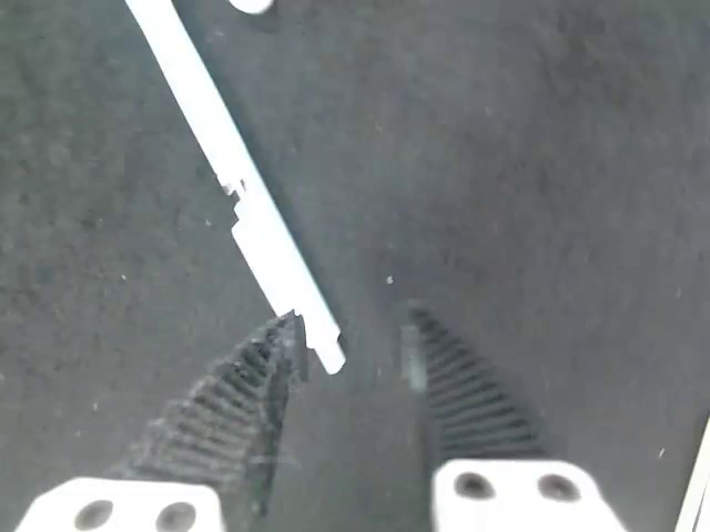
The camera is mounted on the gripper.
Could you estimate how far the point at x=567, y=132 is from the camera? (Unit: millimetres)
around 177 millimetres
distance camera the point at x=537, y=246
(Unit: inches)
around 7.2 inches
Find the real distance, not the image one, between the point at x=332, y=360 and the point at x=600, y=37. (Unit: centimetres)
around 14.5 centimetres
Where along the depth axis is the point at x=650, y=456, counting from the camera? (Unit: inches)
around 8.1 inches
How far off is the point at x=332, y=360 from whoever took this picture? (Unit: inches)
around 6.9 inches
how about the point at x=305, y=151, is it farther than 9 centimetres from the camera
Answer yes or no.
yes
